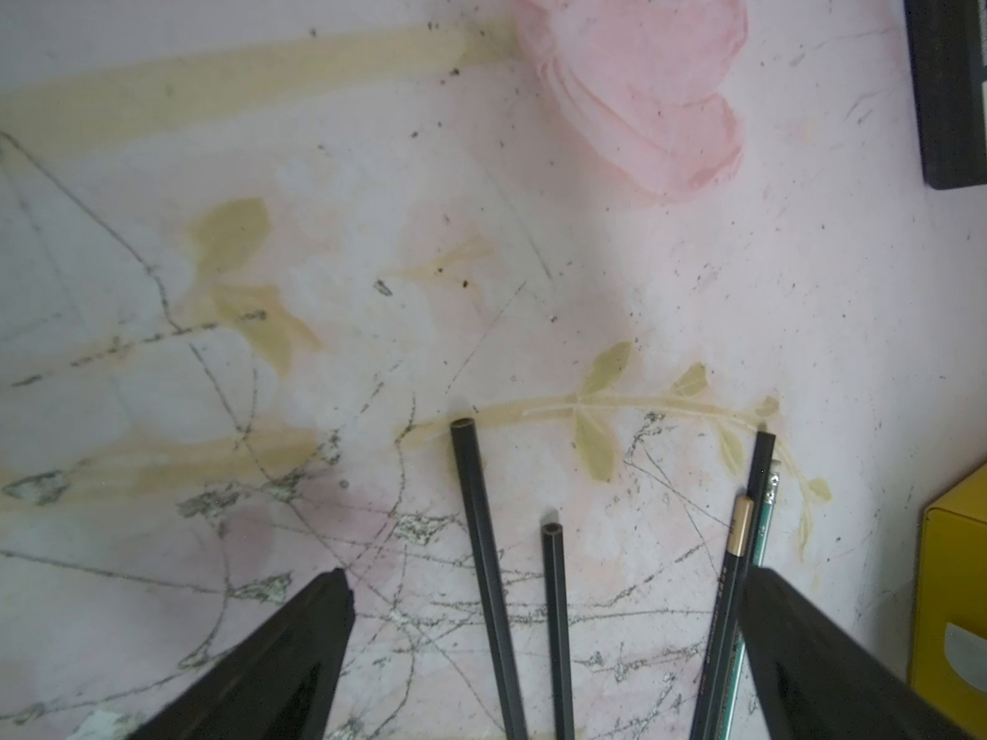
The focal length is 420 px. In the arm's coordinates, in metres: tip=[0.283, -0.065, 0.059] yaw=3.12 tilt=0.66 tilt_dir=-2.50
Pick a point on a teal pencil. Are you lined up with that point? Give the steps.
Teal pencil: at (773, 471)
Spot straight below the gripper: (481, 527)
Gap right in the image ≈ 0.155 m
Gap up in the image ≈ -0.011 m (measured in the arm's xy plane; from this camera angle, the point appears above the landing spot)
Image right, in the arm's axes = (cos(yaw), sin(yaw)) = (cos(3.12), sin(3.12)) = (-1.000, 0.022)
Image up, in the arm's axes = (-sin(yaw), cos(yaw)) = (-0.022, -1.000)
Move = gap right * image right + gap up * image up = 0.155 * (-1.000, 0.022) + (-0.011) * (-0.022, -1.000) = (-0.155, 0.014) m
New position = tip + move = (0.283, -0.065) + (-0.155, 0.014) = (0.128, -0.051) m
Distance to move = sqrt((-0.155)^2 + 0.014^2) = 0.156 m
Lined up (within 0.02 m)? 0.156 >= 0.02, so no
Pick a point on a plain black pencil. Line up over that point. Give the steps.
Plain black pencil: at (465, 443)
Spot straight below the gripper: (481, 527)
Gap right in the image ≈ -0.006 m
Gap up in the image ≈ 0.026 m
Image right, in the arm's axes = (cos(yaw), sin(yaw)) = (cos(3.12), sin(3.12)) = (-1.000, 0.022)
Image up, in the arm's axes = (-sin(yaw), cos(yaw)) = (-0.022, -1.000)
Move = gap right * image right + gap up * image up = -0.006 * (-1.000, 0.022) + 0.026 * (-0.022, -1.000) = (0.005, -0.026) m
New position = tip + move = (0.283, -0.065) + (0.005, -0.026) = (0.288, -0.091) m
Distance to move = sqrt(0.005^2 + (-0.026)^2) = 0.026 m
Already lined up (within 0.02 m)? 0.026 >= 0.02, so no
